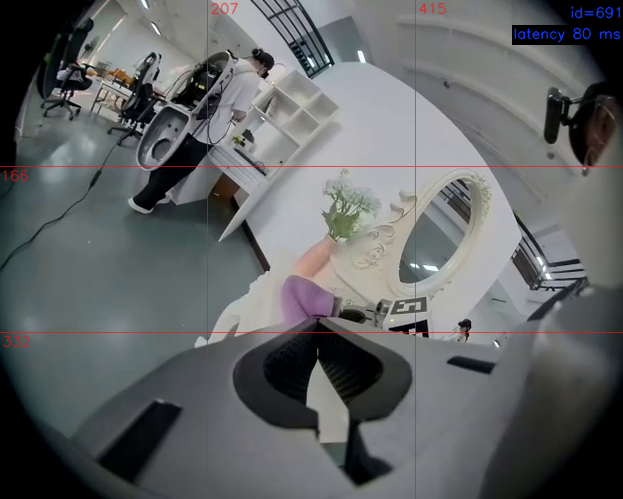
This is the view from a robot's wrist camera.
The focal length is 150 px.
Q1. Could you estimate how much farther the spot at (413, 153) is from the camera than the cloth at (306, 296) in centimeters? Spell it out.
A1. eighty-eight centimetres

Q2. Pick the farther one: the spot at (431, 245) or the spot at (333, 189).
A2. the spot at (431, 245)

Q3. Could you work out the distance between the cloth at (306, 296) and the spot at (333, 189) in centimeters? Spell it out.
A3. twenty-four centimetres

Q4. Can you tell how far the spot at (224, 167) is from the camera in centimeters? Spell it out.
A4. one hundred nine centimetres

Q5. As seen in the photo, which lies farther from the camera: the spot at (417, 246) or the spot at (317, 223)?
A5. the spot at (417, 246)

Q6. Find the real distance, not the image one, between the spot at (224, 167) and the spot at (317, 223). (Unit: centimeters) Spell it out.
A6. one hundred three centimetres

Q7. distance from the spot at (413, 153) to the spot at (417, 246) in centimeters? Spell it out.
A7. two hundred thirty-three centimetres

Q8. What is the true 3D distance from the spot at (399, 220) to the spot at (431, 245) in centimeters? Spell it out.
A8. three hundred twenty-two centimetres

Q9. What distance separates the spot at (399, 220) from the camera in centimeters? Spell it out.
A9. forty-four centimetres

